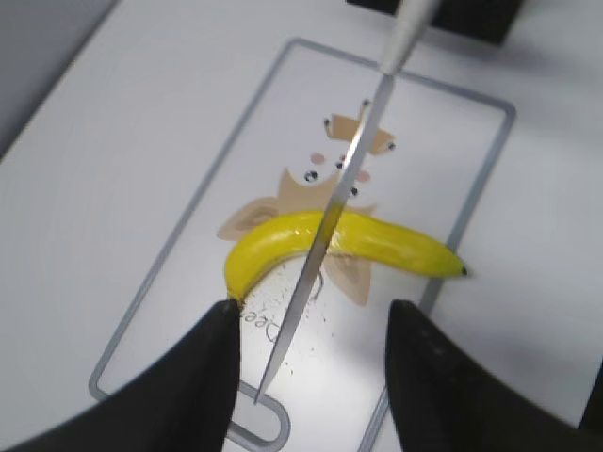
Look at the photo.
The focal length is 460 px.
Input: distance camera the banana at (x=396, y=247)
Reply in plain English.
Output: The range from the camera to the banana at (x=396, y=247) is 355 mm.
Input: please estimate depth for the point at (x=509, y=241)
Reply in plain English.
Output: Seen from the camera, the point at (x=509, y=241) lies at a depth of 369 mm.
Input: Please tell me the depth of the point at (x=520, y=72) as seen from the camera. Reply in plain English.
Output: Judging by eye, the point at (x=520, y=72) is 408 mm from the camera.
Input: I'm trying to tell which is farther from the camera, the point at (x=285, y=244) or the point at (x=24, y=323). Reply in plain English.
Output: Checking the point at (x=285, y=244) against the point at (x=24, y=323), the farther from the camera turns out to be the point at (x=24, y=323).
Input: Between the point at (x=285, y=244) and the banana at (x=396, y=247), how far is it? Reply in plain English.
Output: The banana at (x=396, y=247) and the point at (x=285, y=244) sit about 87 mm from each other.
